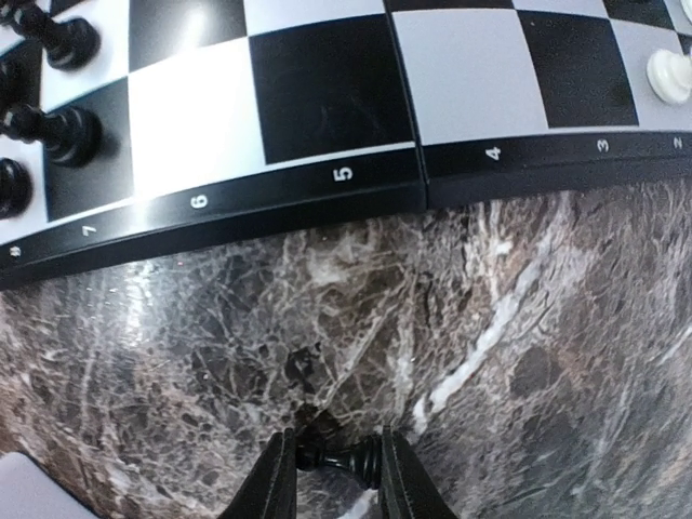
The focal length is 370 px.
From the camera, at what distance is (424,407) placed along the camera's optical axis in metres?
0.097

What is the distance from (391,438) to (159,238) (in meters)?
0.074

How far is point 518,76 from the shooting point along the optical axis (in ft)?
0.234

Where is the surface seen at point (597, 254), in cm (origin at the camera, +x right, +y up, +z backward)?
(7.7, 0.2, -9.1)

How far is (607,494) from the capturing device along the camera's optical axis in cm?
9.9

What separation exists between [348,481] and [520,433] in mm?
55

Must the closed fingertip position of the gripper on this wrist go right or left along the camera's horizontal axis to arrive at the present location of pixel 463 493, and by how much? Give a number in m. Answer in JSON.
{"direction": "right", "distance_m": 0.041}

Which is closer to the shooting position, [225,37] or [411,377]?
[225,37]

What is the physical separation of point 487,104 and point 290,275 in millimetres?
63

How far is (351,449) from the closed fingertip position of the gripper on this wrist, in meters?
0.005

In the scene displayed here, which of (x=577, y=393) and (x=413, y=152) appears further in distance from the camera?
(x=577, y=393)

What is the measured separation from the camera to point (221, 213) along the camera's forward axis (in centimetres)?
7.7

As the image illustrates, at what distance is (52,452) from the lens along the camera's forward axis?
0.343 feet

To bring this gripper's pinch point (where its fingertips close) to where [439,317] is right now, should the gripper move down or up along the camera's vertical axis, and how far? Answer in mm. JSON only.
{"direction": "up", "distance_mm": 37}

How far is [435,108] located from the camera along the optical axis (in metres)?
0.073

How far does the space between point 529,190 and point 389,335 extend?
5.0cm

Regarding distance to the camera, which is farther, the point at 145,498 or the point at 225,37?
the point at 145,498

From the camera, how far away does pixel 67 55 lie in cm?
7.0

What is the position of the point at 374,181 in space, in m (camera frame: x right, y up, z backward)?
(0.008, 0.016, -0.075)

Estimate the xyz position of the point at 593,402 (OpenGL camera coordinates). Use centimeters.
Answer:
(8.4, -4.7, -9.5)

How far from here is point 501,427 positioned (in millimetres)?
97

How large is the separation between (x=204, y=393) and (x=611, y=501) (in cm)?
16.1

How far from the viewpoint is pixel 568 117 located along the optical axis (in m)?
0.072

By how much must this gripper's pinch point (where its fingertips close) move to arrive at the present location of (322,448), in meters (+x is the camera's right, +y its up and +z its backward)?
(-0.004, -0.003, -0.005)

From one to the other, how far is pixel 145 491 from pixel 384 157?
0.440ft
